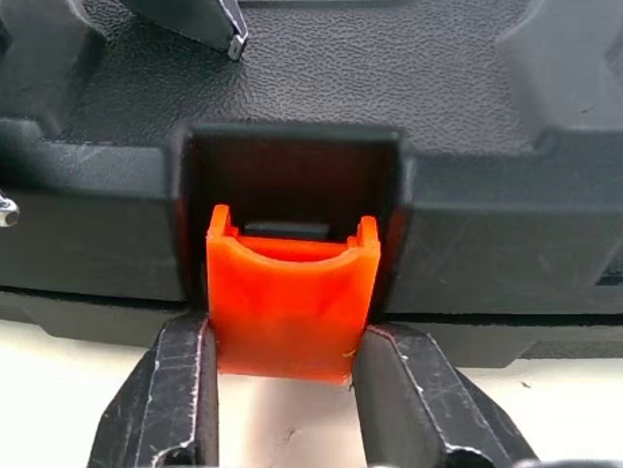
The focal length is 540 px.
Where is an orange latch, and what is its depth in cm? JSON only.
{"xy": [289, 298], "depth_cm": 8.6}
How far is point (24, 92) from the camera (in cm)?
9.0
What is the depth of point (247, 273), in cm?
8.4
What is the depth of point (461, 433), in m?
0.063
